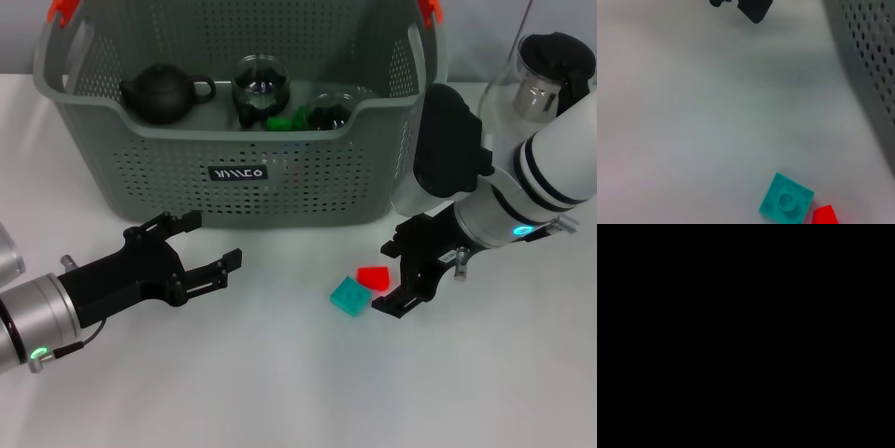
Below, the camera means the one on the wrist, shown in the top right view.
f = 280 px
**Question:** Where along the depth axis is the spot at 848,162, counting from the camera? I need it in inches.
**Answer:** It's roughly 9.3 in from the lens.

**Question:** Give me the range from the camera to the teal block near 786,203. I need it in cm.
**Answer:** About 21.5 cm.

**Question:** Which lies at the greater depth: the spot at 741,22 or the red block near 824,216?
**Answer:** That's the spot at 741,22.

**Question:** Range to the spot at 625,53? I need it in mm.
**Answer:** Around 267 mm.

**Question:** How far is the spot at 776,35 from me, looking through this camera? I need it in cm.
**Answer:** About 28.7 cm from the camera.

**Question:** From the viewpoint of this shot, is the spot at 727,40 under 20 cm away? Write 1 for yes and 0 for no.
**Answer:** 0

